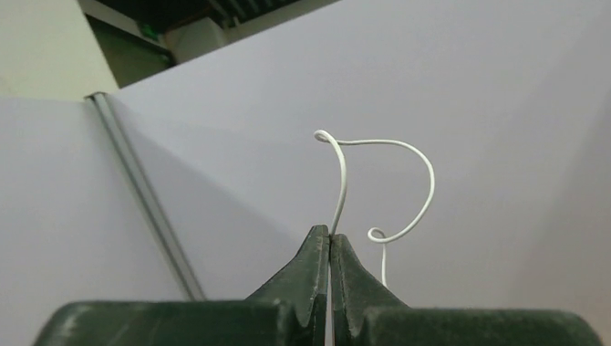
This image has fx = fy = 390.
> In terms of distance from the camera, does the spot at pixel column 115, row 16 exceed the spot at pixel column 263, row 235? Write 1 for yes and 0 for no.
1
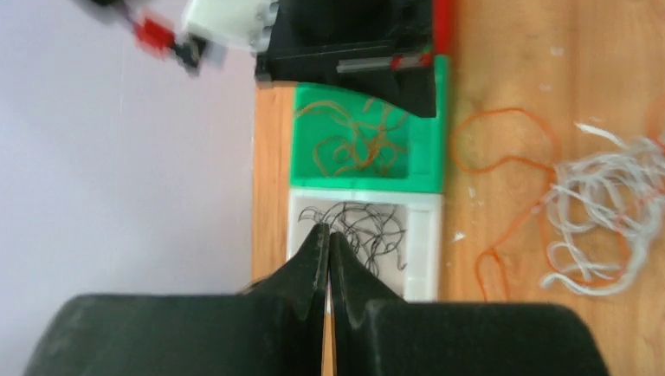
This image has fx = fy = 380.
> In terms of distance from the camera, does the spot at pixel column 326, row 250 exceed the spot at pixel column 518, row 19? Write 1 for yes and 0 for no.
0
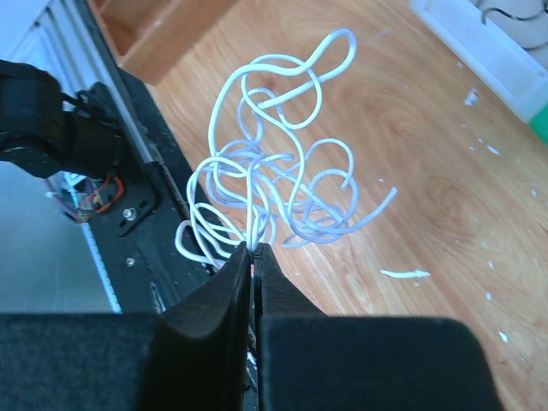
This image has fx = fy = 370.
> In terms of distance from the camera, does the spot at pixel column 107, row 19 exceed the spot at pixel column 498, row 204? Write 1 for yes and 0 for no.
1
